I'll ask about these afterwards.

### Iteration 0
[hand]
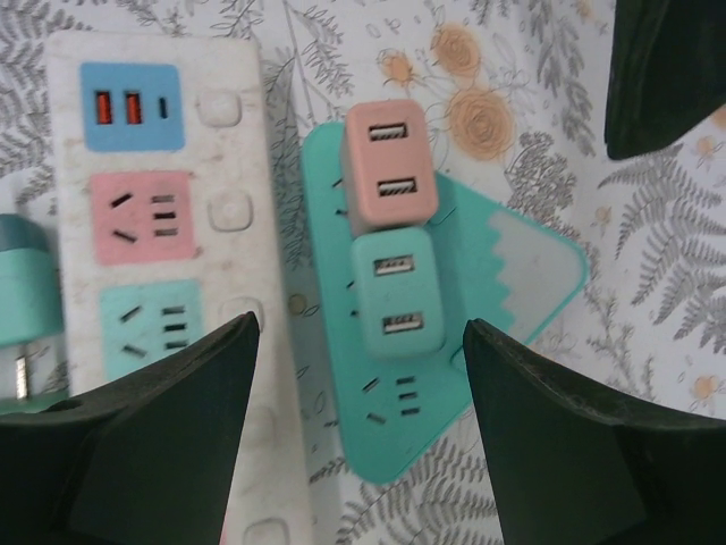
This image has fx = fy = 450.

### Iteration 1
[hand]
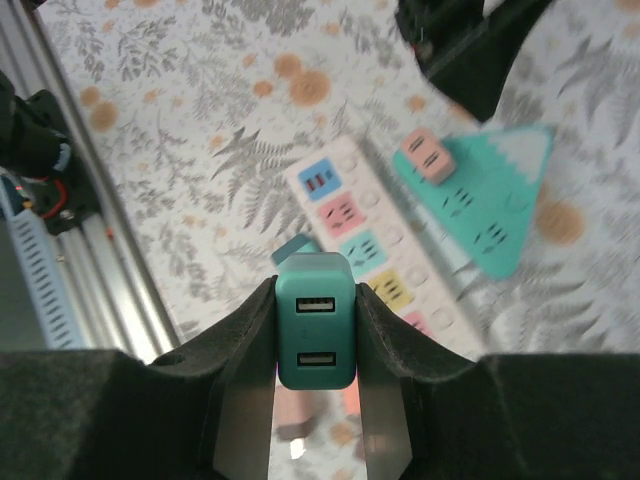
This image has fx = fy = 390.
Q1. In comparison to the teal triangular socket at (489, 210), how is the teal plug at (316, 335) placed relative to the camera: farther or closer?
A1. closer

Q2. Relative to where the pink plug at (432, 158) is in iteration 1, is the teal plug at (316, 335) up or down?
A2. down

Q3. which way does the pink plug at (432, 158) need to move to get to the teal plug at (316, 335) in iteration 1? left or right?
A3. left

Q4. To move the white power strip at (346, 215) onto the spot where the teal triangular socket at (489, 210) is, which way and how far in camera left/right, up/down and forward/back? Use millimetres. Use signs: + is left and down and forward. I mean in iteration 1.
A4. [-122, -3, -31]

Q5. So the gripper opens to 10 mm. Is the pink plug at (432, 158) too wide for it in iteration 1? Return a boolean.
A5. true

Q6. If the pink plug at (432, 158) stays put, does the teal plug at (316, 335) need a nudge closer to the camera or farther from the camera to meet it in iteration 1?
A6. farther

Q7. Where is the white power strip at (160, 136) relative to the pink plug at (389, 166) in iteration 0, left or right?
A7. left

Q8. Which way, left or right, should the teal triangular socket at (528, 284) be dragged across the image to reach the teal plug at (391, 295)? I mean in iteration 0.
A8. left

